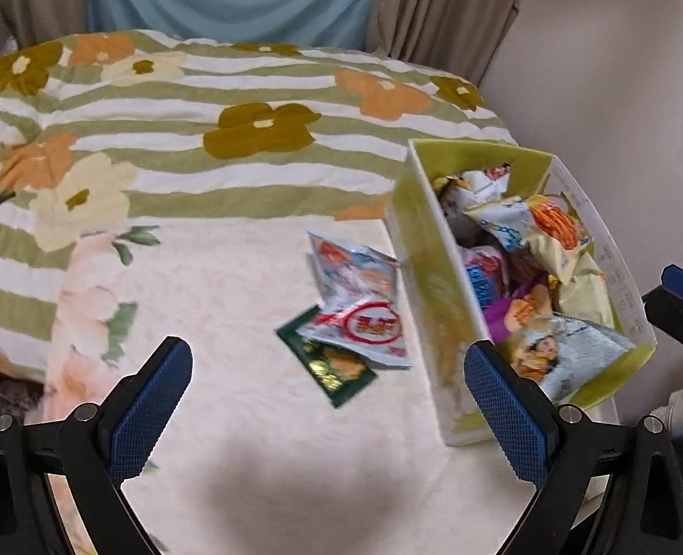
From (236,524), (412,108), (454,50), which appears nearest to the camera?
(236,524)

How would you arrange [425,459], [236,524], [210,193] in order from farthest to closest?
[210,193] → [425,459] → [236,524]

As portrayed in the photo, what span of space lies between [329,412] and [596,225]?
388mm

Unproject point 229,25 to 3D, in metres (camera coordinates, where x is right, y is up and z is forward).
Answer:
(-0.461, 1.037, 1.073)

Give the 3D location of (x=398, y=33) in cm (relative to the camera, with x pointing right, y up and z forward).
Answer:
(23.5, 95.3, 108.2)

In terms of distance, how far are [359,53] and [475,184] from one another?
1054mm

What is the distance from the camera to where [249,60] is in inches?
33.95

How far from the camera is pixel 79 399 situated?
24.2 cm

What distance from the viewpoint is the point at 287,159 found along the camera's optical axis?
2.254 feet

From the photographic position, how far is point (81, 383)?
25.1cm

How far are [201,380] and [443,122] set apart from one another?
36.74 inches

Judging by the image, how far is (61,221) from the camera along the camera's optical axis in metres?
0.522

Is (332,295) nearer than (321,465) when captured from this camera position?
No

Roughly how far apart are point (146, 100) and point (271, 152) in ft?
1.303

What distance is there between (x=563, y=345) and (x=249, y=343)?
27.3 cm

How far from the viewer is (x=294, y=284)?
362 millimetres

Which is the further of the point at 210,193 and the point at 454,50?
the point at 454,50

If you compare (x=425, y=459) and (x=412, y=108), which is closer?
(x=425, y=459)

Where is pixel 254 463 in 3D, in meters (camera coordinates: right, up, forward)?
(-0.074, -0.165, 0.262)

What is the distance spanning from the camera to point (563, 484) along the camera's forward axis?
0.161ft

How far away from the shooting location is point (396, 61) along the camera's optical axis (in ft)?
3.612

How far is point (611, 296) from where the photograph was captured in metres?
0.323

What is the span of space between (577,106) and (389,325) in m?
1.046
